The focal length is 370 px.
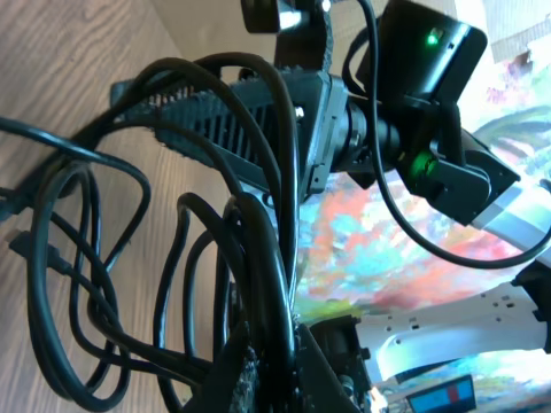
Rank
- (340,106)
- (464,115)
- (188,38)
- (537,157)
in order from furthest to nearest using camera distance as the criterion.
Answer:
(537,157), (464,115), (188,38), (340,106)

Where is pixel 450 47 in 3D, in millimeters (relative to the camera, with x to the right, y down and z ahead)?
(117, -106, 246)

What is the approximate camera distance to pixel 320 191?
0.220 meters

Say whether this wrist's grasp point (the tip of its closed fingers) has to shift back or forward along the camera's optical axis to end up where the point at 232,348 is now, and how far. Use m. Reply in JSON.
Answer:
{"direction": "back", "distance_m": 0.020}

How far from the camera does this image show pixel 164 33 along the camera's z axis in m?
0.664

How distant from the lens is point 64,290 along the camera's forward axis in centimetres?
26.9

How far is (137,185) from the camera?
410 millimetres

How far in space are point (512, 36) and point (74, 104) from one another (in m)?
0.853

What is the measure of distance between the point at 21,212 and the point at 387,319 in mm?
384

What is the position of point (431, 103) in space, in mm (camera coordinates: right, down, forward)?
(112, -74, 267)

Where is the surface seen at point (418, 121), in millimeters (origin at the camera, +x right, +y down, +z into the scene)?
(108, -64, 279)

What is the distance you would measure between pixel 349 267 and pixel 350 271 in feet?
0.084

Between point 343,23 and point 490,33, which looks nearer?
point 343,23

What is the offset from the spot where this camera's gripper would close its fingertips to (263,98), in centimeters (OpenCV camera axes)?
(-0.5, -8.3, 7.4)

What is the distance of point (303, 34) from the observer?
22.3 centimetres

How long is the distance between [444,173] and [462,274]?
1402 mm

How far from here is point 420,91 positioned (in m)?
0.258

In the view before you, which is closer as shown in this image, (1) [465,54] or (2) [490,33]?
(1) [465,54]

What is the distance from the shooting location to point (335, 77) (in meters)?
0.181

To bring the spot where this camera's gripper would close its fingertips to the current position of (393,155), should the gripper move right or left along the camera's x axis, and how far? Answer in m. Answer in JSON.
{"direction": "right", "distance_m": 0.090}

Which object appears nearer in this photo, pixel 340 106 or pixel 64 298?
pixel 340 106

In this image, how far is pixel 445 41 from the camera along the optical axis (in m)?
0.242

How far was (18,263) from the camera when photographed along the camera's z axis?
23.9cm

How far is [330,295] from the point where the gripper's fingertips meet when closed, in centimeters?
145.8

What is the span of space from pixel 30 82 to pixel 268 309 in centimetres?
32.1

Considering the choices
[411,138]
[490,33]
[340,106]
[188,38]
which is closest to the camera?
[340,106]

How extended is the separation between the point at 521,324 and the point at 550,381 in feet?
9.638
